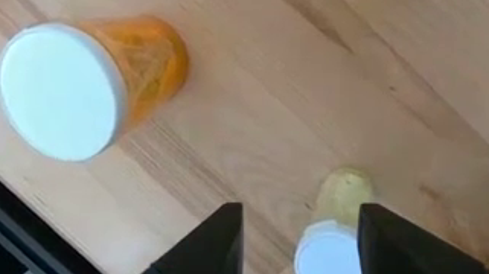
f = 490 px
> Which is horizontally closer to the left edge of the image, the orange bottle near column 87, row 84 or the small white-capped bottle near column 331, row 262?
the orange bottle
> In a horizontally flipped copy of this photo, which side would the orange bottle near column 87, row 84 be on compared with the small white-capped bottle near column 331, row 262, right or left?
right
